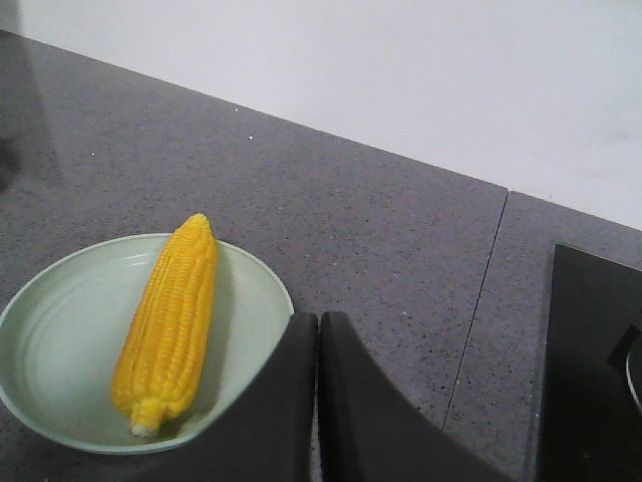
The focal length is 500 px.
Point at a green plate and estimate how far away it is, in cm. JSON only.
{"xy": [65, 323], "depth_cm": 34.4}
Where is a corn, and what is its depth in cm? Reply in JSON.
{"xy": [156, 374], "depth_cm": 29.1}
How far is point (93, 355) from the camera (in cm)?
32.7
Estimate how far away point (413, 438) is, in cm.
6.9
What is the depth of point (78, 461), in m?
0.276
